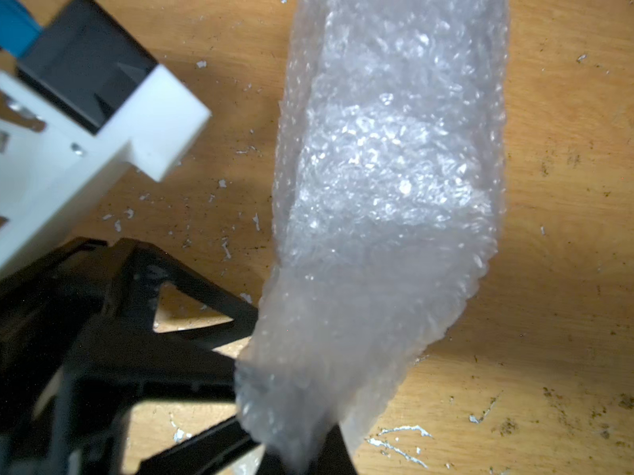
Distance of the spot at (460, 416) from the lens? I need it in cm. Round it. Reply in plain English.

The camera is separated from the spot at (460, 416) by 20 cm.

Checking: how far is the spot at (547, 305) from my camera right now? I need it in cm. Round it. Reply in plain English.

Measured from the camera, the spot at (547, 305) is 21 cm away.

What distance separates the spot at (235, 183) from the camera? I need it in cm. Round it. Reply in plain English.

The spot at (235, 183) lies at roughly 20 cm from the camera.

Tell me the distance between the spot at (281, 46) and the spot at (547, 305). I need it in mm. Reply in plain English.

The actual distance between the spot at (281, 46) and the spot at (547, 305) is close to 274 mm.

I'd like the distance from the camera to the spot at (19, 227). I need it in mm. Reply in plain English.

The spot at (19, 227) has a depth from the camera of 74 mm.

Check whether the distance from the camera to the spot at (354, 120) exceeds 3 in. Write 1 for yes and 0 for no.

1

